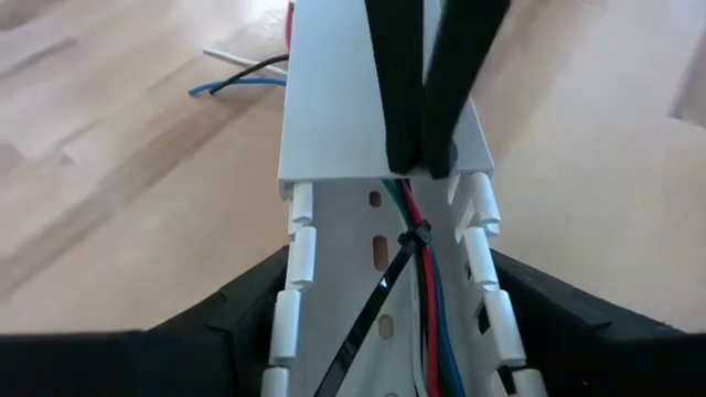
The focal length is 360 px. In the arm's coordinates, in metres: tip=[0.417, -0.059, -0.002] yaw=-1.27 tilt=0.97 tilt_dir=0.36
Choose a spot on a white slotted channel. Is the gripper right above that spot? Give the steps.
White slotted channel: at (340, 256)
Where the gripper would land: (389, 271)
Offset right in the picture ≈ -0.016 m
Offset up in the picture ≈ 0.006 m
Picture right, in the arm's axes = (cos(yaw), sin(yaw)) = (cos(-1.27), sin(-1.27)) = (0.296, -0.955)
Picture up, in the arm's axes = (-sin(yaw), cos(yaw)) = (0.955, 0.296)
Move = offset right × picture right + offset up × picture up = -0.016 × (0.296, -0.955) + 0.006 × (0.955, 0.296) = (0.001, 0.017) m
Goal = tip + move = (0.417, -0.059) + (0.001, 0.017) = (0.418, -0.042) m
Distance to move = √(0.001² + 0.017²) = 0.017 m
Lined up (within 0.02 m)? 0.017 < 0.02, so yes
